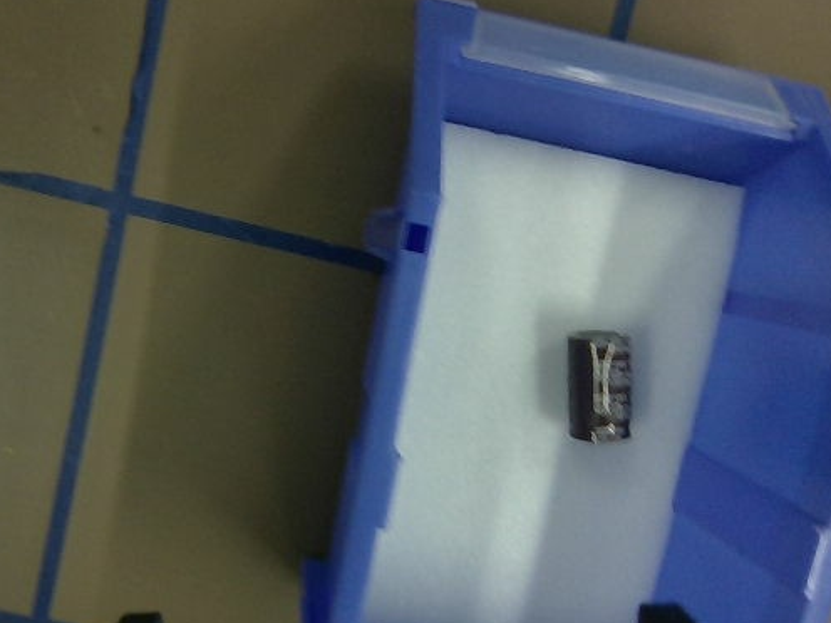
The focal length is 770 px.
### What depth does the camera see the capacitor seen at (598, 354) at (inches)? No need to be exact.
16

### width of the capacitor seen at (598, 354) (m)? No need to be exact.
0.03

